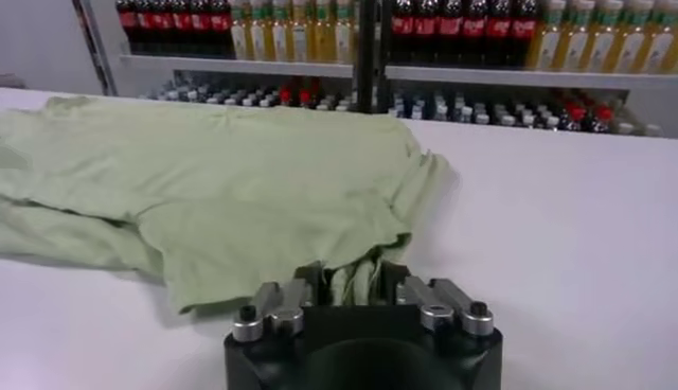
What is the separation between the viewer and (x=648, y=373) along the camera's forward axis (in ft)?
0.573

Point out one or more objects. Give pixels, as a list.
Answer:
- shirt [212, 180]
